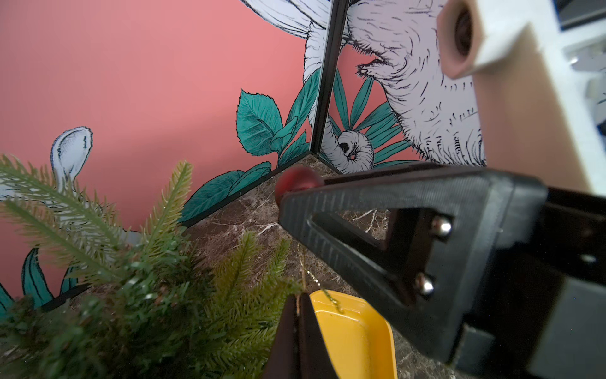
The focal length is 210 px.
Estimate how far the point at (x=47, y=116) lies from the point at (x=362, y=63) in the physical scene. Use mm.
approx 646 millimeters
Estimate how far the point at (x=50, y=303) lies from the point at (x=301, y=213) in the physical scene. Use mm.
approx 614 millimeters
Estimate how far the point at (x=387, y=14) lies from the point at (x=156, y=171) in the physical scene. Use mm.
approx 615 millimeters
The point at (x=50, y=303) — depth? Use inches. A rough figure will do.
Maybe 16 inches.
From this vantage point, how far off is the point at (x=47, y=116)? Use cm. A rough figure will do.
The depth is 30 centimeters.
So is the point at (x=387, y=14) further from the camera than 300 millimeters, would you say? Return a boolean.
true
